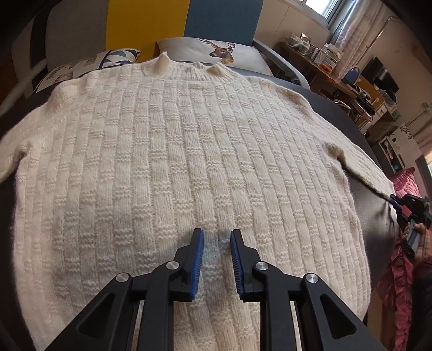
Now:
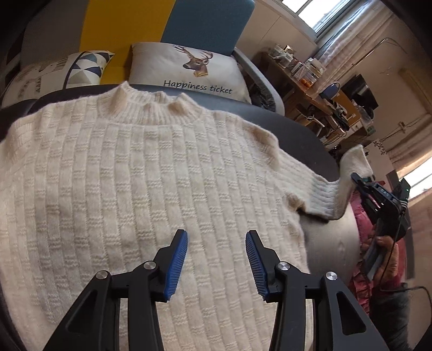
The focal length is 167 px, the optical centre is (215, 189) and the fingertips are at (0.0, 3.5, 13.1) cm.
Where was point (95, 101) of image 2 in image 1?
[140, 66]
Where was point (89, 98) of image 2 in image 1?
[133, 65]
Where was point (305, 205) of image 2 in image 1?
[344, 156]
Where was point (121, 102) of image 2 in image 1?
[164, 66]
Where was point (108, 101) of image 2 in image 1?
[152, 66]
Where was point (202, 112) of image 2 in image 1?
[237, 76]
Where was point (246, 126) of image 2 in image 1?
[279, 89]
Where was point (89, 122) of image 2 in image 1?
[136, 80]
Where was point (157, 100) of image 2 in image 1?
[196, 67]
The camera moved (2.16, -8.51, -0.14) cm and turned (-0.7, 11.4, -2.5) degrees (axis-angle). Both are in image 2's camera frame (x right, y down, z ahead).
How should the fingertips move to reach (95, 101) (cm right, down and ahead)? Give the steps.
Same point in image 1: (140, 66)
Lens distortion: too large to triangulate
Depth ≈ 17.5 cm
Right of the camera ≈ -17.9 cm
Down from the camera ≈ -13.2 cm
From the fingertips = (right, down, depth) - fingertips = (-17.9, -13.2, 17.5) - (0.0, 3.5, 13.1) = (-17.9, -16.7, 4.4) cm
Between the fingers? no
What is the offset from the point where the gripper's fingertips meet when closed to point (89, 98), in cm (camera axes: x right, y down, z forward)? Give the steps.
Same point in image 1: (133, 65)
Lens distortion: too large to triangulate
Depth ≈ 16.8 cm
Right of the camera ≈ -19.0 cm
Down from the camera ≈ -13.7 cm
From the fingertips = (right, down, depth) - fingertips = (-19.0, -13.7, 16.8) - (0.0, 3.5, 13.1) = (-19.0, -17.2, 3.7) cm
Between the fingers? no
